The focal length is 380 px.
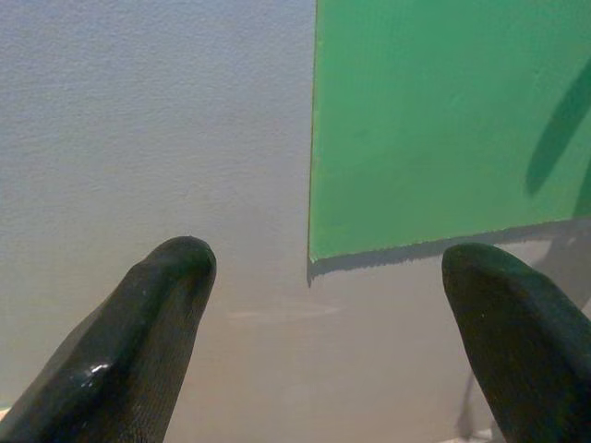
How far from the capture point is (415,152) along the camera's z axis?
9.81 inches

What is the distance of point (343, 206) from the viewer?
0.267 metres

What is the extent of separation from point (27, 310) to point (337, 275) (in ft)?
0.778

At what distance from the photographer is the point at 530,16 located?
20.9 cm

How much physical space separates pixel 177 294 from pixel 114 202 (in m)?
0.183

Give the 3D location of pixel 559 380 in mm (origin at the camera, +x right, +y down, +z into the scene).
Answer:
(42, 26, 60)

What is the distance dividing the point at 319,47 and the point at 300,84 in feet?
0.071

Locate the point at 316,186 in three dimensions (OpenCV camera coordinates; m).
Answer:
(0.011, -0.023, 0.251)

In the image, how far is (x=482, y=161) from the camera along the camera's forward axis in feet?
0.875

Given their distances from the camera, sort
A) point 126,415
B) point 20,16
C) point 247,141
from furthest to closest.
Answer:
1. point 247,141
2. point 20,16
3. point 126,415

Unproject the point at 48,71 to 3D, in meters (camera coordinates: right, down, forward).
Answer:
(-0.122, -0.073, 0.181)

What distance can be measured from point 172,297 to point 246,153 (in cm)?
16.8

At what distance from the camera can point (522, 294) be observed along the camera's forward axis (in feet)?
0.232

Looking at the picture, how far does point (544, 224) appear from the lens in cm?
34.6

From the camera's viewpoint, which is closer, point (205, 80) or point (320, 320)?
point (205, 80)

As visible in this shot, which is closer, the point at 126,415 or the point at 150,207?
the point at 126,415

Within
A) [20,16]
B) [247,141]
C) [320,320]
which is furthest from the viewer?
[320,320]

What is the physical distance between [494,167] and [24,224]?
0.316 metres

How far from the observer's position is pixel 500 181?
284 mm

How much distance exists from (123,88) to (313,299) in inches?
8.92

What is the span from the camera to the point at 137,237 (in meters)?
0.254

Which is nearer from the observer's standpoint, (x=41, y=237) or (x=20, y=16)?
(x=20, y=16)

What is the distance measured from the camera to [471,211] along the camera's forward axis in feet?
0.980
